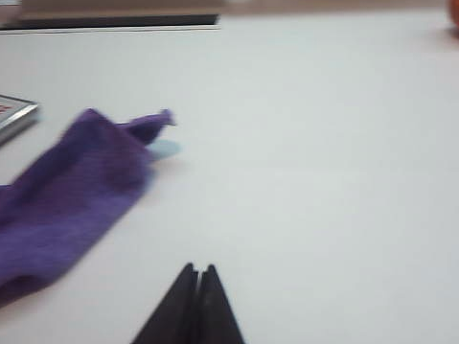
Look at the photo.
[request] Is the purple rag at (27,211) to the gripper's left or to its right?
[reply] Left.
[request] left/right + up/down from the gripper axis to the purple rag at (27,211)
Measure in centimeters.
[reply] Left: 14.3 centimeters and down: 13.4 centimeters.
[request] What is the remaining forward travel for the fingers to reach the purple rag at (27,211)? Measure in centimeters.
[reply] ~15.7 centimeters.
